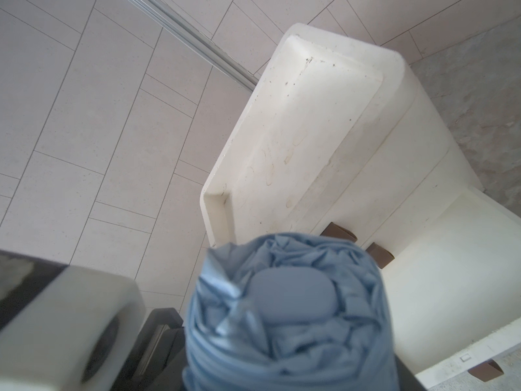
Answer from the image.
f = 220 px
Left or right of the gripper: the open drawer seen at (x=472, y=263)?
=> Easy: right.
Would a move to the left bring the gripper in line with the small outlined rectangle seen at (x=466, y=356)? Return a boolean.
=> False
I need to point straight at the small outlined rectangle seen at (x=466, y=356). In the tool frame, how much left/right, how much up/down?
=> It's 176 mm right and 130 mm down in the gripper's frame.
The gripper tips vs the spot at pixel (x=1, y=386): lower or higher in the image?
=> The gripper tips are higher in the image.
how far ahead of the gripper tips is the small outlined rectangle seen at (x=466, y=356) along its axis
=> 68 mm more.
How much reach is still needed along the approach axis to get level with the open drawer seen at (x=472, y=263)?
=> Looks like 167 mm.
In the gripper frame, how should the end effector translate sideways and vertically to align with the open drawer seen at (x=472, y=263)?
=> Aligning the claw with the open drawer seen at (x=472, y=263) in the gripper's own frame takes 246 mm right and 105 mm down.
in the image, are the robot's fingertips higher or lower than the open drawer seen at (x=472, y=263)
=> In the image, the robot's fingertips appear lower than the open drawer seen at (x=472, y=263).
